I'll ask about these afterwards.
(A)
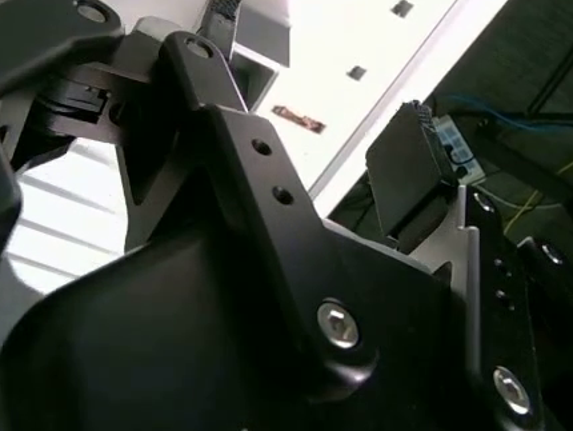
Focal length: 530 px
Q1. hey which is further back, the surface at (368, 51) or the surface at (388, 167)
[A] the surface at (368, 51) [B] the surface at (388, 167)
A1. A

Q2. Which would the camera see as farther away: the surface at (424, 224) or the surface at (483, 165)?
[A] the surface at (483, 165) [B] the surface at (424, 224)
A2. A

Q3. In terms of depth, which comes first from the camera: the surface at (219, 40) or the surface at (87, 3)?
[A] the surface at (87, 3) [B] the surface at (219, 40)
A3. A

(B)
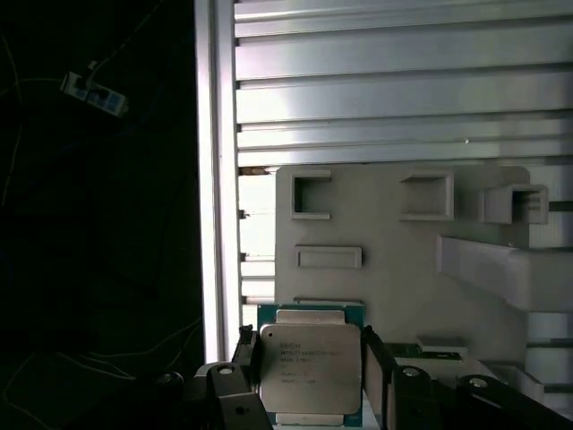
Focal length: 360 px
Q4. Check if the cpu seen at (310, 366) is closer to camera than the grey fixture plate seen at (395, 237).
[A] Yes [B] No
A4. A

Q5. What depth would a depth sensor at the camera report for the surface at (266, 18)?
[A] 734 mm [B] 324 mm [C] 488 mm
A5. B

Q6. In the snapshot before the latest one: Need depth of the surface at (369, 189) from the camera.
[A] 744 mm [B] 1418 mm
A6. B

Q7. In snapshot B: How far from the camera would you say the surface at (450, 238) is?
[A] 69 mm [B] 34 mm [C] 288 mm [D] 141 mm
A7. C

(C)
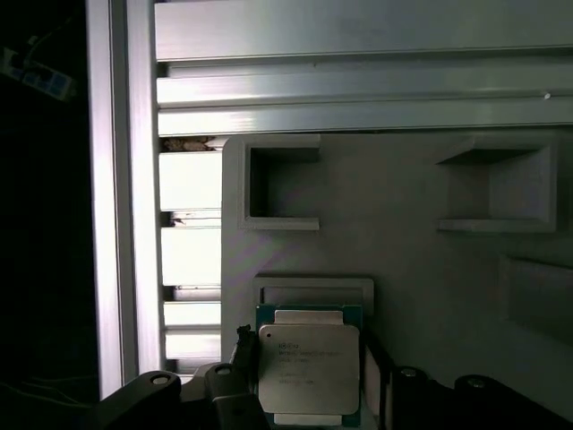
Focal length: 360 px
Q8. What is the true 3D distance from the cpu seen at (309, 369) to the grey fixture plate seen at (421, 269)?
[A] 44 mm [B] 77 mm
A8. B

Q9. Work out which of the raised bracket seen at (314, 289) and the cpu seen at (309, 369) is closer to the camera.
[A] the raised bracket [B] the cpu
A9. B

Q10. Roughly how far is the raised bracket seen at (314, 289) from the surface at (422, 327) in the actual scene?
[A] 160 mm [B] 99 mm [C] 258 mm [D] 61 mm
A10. D

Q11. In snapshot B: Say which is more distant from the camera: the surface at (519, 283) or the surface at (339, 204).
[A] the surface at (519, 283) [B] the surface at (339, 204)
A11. B

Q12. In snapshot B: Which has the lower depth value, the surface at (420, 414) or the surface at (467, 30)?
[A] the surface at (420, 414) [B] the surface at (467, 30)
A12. A

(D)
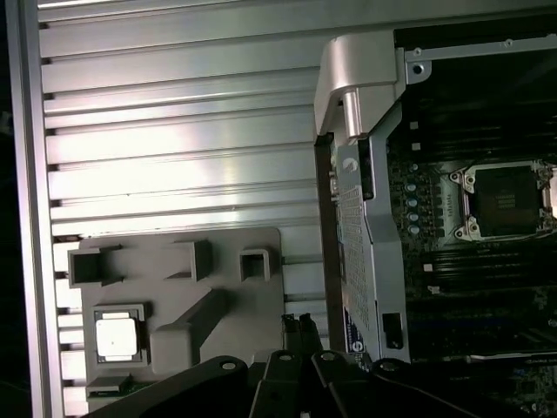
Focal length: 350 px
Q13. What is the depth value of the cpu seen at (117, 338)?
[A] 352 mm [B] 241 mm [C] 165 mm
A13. A

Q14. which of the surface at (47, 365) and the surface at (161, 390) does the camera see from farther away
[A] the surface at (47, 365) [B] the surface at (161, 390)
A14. A

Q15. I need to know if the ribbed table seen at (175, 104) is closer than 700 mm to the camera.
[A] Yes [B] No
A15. A

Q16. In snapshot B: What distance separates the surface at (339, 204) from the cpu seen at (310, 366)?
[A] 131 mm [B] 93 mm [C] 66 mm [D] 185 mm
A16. D

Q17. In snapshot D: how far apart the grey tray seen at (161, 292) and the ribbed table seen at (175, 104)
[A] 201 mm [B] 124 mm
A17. A

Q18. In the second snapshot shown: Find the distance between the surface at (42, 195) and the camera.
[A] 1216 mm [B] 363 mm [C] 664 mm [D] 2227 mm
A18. A

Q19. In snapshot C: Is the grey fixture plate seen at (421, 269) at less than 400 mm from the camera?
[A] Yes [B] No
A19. A

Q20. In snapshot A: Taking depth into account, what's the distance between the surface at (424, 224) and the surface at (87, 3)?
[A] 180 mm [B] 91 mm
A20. B

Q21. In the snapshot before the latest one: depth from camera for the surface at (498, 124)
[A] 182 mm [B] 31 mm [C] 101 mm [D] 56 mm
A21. A

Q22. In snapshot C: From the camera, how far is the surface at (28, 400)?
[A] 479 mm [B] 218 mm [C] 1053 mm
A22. C

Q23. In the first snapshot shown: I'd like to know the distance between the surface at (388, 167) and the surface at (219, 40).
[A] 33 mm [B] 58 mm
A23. B

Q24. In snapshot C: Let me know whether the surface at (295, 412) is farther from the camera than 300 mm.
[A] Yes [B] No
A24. B

